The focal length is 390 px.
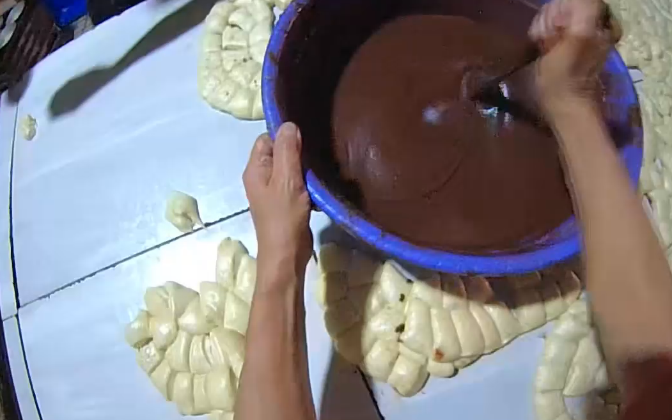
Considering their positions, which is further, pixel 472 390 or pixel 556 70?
pixel 472 390

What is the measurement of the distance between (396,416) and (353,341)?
4.13 inches

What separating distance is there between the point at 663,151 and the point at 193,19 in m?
0.811

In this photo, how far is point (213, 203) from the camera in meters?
0.499

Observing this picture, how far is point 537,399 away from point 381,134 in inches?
14.90

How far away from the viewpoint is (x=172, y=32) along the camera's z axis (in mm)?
583

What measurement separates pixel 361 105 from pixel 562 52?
0.265m

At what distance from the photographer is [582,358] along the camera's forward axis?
39.5cm

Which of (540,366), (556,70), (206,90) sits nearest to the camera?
(556,70)

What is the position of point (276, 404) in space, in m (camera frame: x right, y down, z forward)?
(-0.050, 0.153, 0.283)

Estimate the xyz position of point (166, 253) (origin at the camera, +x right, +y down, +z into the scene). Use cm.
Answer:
(-22.3, 5.6, 48.0)

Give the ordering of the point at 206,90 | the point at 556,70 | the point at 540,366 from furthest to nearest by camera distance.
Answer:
the point at 206,90, the point at 540,366, the point at 556,70

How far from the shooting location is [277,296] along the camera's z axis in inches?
12.43

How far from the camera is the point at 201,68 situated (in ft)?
1.812

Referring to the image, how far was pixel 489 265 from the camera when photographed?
0.311m

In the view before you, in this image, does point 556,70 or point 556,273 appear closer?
point 556,70

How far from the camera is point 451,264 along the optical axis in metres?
0.315

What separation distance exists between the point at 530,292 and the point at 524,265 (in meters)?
0.151

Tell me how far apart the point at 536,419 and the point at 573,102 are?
36.7cm

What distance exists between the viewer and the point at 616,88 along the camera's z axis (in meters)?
0.362

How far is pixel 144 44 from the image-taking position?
1.927ft

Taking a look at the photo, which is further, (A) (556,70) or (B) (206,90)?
(B) (206,90)

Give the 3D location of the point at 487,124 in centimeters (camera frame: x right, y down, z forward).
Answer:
(18.9, -11.0, 46.2)
